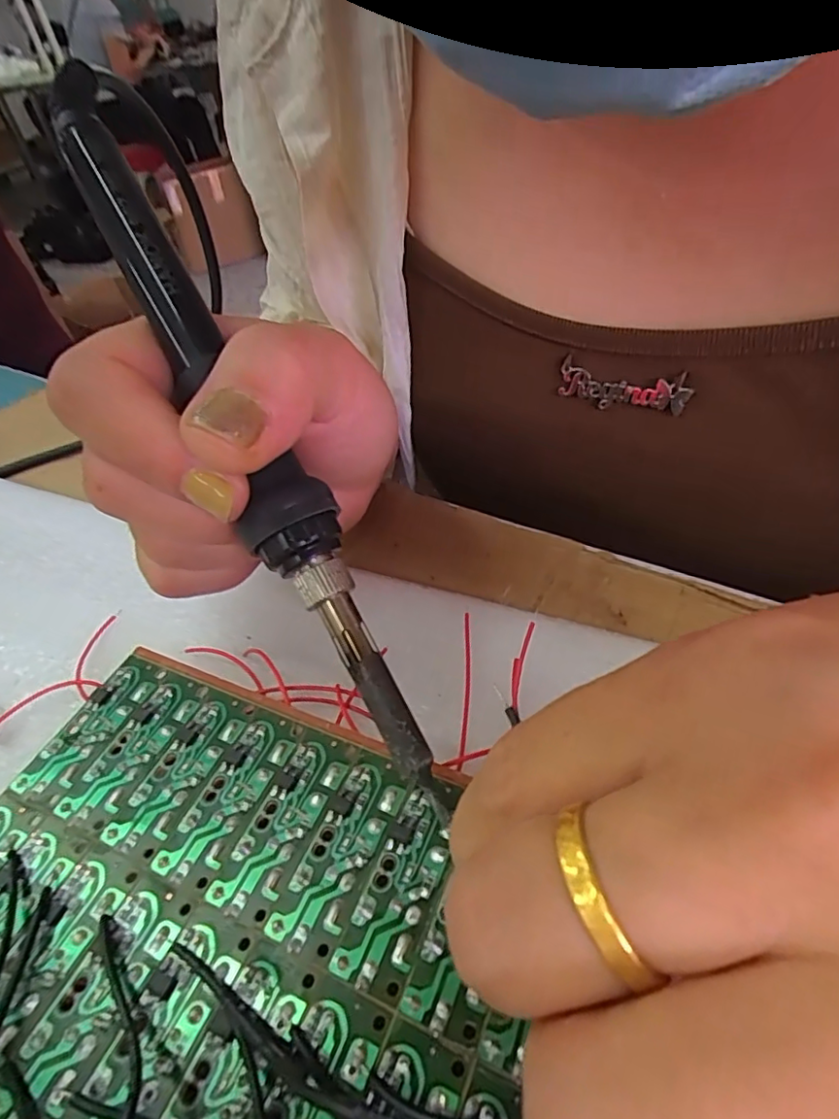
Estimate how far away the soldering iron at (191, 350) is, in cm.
13.5
